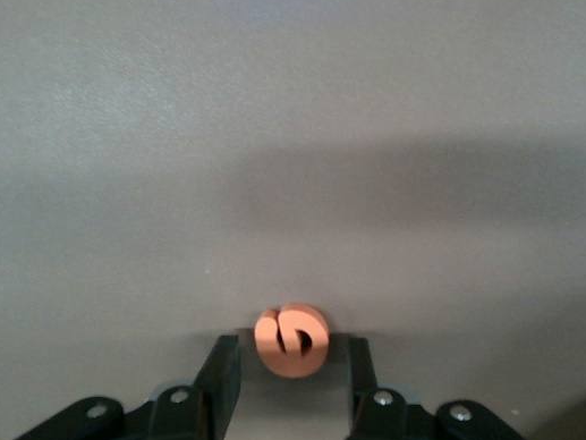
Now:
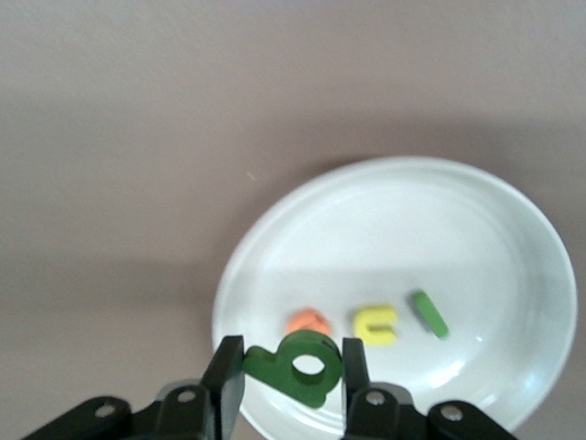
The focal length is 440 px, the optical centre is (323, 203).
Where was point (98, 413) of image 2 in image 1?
on the gripper
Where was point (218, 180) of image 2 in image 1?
hidden
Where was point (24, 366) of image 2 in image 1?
out of view
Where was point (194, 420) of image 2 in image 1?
on the gripper
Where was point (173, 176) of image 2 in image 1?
hidden
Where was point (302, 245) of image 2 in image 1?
out of view
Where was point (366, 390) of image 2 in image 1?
on the gripper
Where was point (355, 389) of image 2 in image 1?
on the gripper
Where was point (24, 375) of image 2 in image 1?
out of view
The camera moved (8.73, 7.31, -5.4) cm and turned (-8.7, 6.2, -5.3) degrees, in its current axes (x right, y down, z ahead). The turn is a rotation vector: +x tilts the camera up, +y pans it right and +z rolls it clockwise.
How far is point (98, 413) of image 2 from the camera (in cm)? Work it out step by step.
In image 1: it moves with the camera, so can't triangulate
Depth ~ 10.7 cm
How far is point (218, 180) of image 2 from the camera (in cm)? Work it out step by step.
In image 1: hidden, so can't triangulate
Depth ~ 23.3 cm
